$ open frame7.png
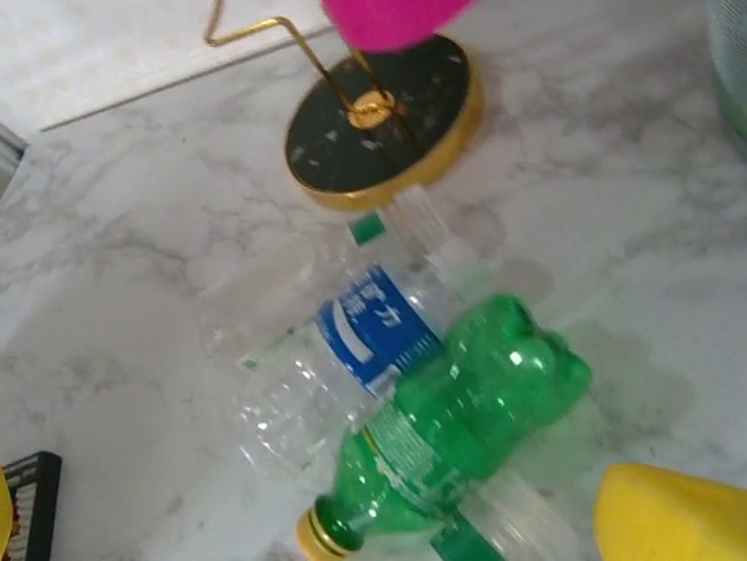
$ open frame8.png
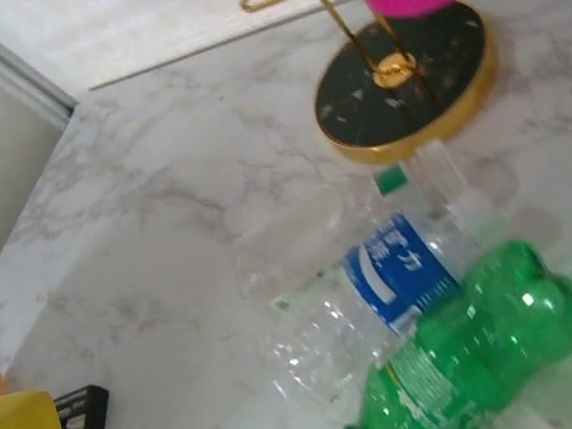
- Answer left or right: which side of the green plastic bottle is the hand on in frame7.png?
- left
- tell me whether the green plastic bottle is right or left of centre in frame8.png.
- right
